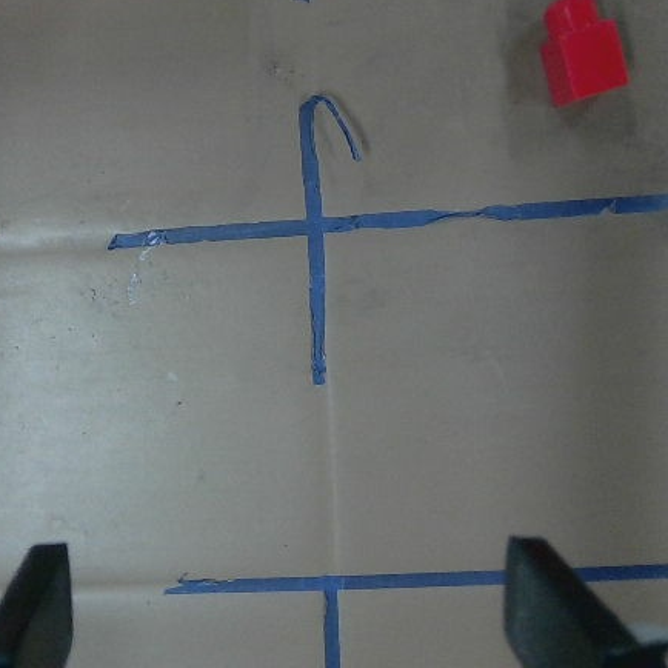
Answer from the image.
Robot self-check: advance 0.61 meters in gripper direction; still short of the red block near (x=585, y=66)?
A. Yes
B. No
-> B.
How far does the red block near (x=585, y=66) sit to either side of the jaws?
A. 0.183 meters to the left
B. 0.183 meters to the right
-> B.
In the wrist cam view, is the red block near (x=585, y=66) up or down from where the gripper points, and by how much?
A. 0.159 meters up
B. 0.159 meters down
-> A.
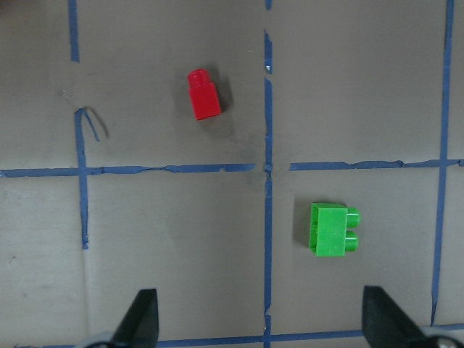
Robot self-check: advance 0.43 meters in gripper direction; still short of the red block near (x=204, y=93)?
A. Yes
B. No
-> B.
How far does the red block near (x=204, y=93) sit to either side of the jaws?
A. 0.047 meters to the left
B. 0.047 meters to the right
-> A.
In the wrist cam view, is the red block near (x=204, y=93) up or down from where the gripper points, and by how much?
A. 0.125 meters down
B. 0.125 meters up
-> B.
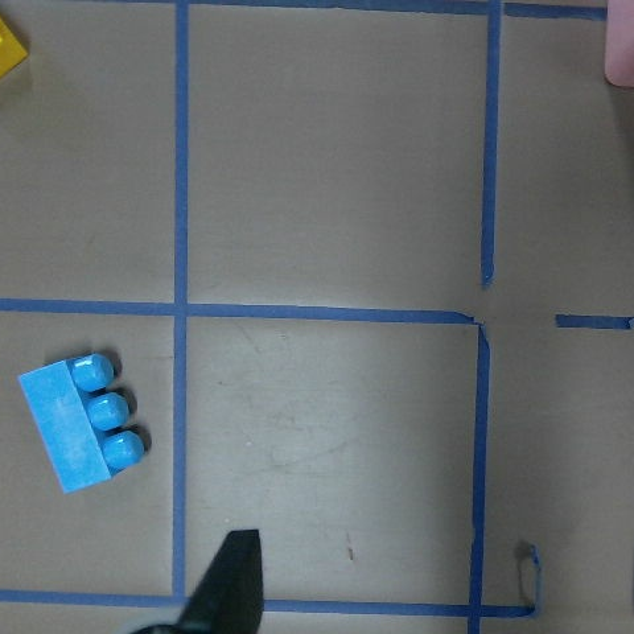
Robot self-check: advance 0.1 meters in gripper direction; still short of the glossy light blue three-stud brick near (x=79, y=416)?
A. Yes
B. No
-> A.
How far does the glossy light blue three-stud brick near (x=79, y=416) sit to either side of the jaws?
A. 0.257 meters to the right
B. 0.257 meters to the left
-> B.
